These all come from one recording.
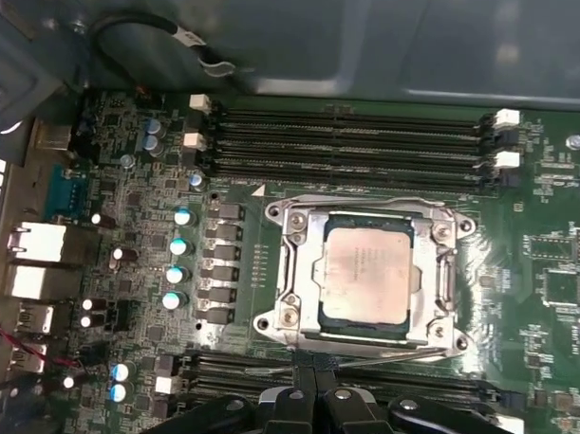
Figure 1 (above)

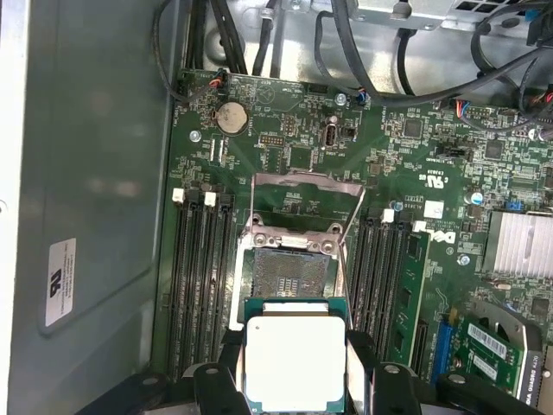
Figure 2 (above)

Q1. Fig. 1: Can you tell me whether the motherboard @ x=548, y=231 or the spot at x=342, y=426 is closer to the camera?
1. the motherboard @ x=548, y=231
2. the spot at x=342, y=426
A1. 2.

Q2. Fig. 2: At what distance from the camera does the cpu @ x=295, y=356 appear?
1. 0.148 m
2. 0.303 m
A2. 1.

